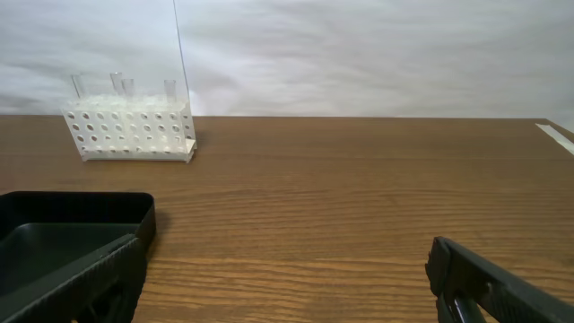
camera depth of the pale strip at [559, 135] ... 56.9 cm.
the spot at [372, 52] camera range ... 57.0 cm.
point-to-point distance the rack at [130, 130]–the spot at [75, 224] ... 16.4 cm.
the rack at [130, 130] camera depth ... 45.8 cm.
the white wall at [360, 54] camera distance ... 57.2 cm.
